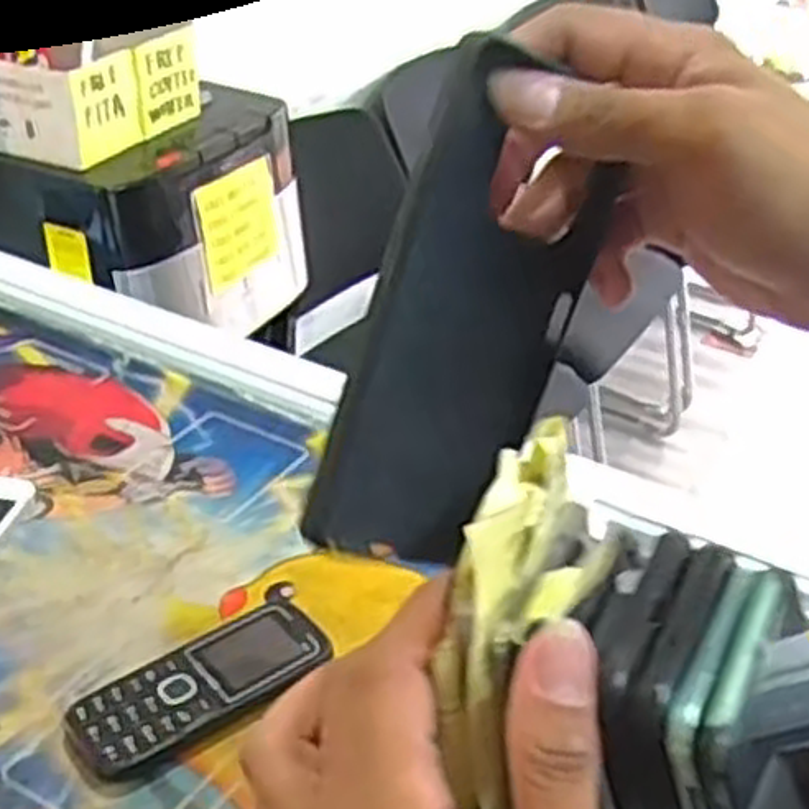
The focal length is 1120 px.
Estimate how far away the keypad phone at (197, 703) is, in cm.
48.5
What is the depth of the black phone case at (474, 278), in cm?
36.0
